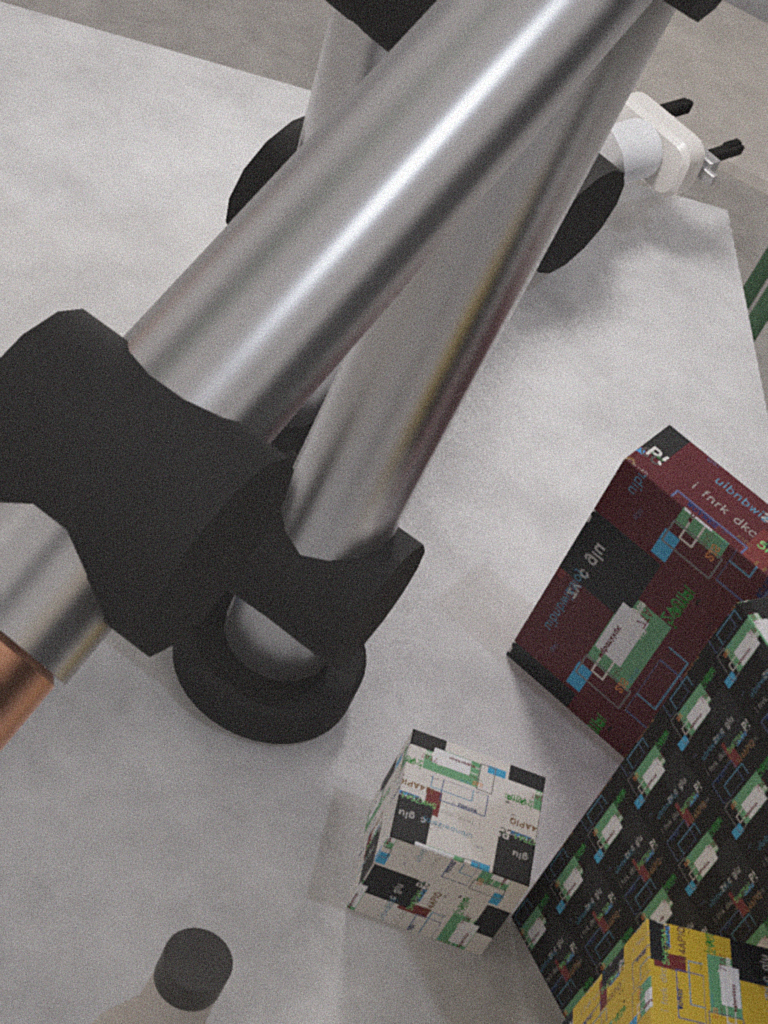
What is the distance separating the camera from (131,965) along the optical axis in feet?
3.49

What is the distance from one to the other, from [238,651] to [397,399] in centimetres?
22.9

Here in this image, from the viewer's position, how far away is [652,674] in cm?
123.9

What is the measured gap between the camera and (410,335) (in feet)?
3.32

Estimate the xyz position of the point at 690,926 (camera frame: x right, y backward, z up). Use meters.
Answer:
(0.161, -1.024, -0.218)

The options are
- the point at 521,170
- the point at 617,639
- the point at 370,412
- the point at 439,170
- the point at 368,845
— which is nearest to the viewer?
the point at 439,170

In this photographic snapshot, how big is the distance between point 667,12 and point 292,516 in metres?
0.36

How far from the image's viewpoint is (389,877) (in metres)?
1.11

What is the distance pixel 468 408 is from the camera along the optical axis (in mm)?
1472

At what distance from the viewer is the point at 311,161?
76.2 centimetres

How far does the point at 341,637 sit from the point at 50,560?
44.0 cm

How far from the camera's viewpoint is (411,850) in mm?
1087

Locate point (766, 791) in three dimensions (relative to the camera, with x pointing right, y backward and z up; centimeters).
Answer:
(18.9, -96.0, -13.8)

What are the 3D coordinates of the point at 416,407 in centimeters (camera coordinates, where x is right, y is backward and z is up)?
(1.7, -103.9, 5.6)

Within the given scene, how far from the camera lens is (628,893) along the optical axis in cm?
106.6

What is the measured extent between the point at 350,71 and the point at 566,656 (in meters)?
0.41

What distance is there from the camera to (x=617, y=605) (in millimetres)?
1232

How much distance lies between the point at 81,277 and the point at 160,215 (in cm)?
10.8

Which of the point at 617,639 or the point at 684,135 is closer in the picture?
the point at 617,639

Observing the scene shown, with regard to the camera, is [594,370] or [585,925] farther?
[594,370]

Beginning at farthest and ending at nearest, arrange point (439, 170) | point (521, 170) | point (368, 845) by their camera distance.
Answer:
point (368, 845)
point (521, 170)
point (439, 170)

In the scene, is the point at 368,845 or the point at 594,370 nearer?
the point at 368,845

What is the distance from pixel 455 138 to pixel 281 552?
1.293 feet
